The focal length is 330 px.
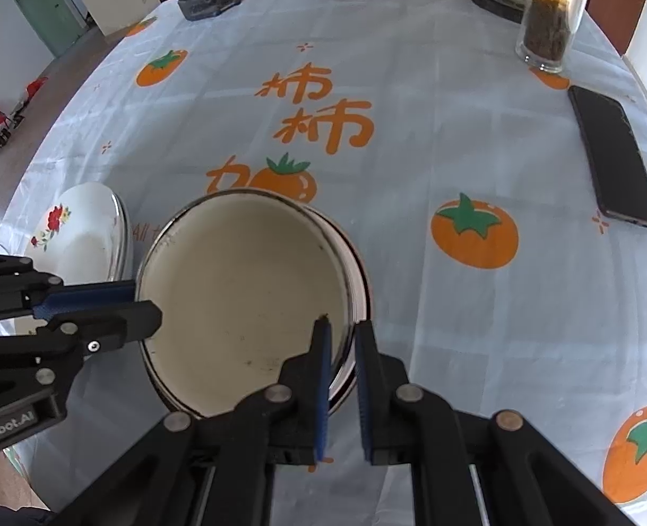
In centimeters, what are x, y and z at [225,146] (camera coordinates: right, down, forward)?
(-9.3, -10.8, 28.1)

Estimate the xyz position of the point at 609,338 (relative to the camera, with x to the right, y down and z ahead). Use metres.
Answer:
(0.200, 0.057, 0.159)

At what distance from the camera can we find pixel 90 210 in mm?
248

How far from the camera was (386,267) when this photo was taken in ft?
0.692

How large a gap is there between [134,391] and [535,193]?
0.349 meters

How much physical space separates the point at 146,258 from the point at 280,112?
0.666 ft

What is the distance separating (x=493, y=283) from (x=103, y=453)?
0.336m

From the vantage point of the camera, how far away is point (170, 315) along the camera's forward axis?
0.154 meters

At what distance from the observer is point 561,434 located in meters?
0.146

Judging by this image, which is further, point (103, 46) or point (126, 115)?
point (103, 46)

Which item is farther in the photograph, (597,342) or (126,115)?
(126,115)

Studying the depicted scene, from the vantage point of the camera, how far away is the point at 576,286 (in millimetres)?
178

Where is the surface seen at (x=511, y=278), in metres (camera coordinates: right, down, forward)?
(0.126, 0.011, 0.191)

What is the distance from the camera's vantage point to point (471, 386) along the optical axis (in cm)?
17.3

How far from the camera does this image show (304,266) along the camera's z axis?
0.164m

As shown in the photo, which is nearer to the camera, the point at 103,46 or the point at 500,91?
the point at 500,91

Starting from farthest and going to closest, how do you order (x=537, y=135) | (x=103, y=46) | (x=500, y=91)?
(x=103, y=46)
(x=500, y=91)
(x=537, y=135)

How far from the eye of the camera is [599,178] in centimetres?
19.4

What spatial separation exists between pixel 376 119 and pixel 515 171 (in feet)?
0.413

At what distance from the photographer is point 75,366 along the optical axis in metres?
0.090

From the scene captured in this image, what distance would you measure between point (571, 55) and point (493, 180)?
28.0 cm

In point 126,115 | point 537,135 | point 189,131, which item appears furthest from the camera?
point 126,115

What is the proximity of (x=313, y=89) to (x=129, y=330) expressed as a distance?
0.271m
